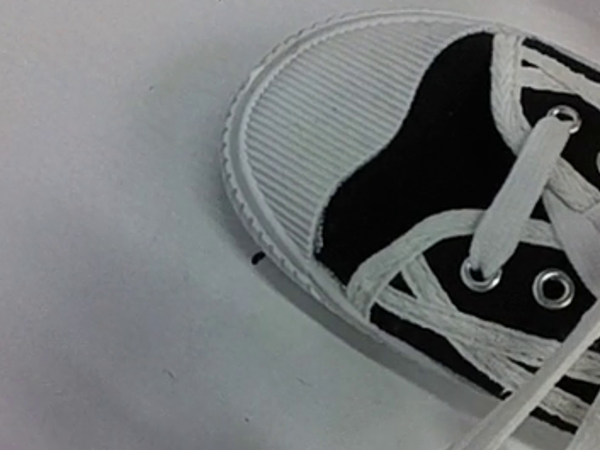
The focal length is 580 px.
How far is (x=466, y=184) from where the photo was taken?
127mm

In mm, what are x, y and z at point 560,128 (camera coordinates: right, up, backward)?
(60, 23, -125)

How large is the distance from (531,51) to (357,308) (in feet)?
0.259

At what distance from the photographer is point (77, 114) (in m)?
0.214

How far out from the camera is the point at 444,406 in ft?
0.505

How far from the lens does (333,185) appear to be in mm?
139

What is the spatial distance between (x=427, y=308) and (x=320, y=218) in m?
0.034

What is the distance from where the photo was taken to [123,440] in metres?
0.170

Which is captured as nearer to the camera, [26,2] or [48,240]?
[48,240]

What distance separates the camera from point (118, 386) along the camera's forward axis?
0.175 metres

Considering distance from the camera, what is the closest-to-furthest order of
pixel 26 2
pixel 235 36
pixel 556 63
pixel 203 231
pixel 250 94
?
1. pixel 556 63
2. pixel 250 94
3. pixel 203 231
4. pixel 235 36
5. pixel 26 2

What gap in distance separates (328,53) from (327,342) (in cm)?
8.2

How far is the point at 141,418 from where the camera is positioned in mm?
171

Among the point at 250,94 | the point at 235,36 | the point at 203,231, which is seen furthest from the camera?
the point at 235,36

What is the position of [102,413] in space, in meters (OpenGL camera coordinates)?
(-0.065, -0.060, -0.174)

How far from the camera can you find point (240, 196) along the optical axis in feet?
0.486

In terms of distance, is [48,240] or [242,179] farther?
[48,240]

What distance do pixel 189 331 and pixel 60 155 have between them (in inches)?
3.52

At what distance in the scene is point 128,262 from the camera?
0.618ft

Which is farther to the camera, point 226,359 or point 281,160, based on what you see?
point 226,359

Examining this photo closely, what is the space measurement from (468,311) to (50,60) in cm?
20.2

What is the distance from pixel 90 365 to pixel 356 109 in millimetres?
118

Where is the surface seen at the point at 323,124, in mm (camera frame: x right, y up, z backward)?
(6, 25, -145)
